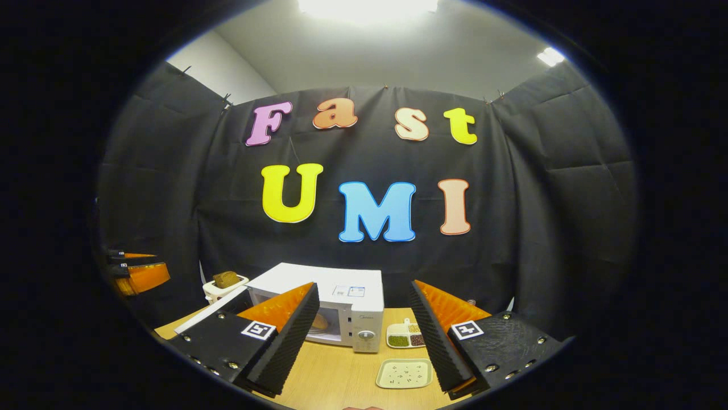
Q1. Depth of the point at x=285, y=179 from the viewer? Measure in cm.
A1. It's 78.6 cm away.

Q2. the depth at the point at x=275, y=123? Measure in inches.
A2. 31.0 in, roughly.

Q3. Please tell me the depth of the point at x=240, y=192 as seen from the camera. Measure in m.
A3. Approximately 0.768 m.

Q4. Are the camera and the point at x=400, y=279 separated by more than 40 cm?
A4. Yes

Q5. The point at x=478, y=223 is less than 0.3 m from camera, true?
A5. No

